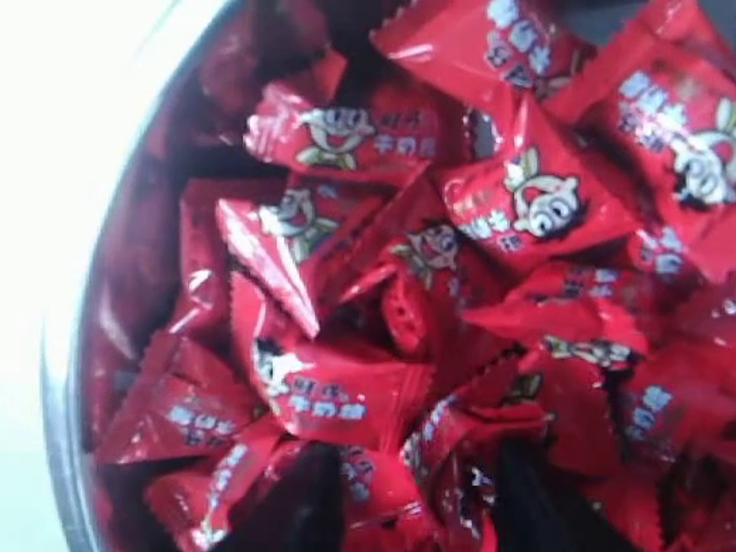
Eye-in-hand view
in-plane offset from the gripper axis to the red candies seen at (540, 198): right 20 mm, up 49 mm
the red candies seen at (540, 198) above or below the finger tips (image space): above
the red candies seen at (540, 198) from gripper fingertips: 54 mm
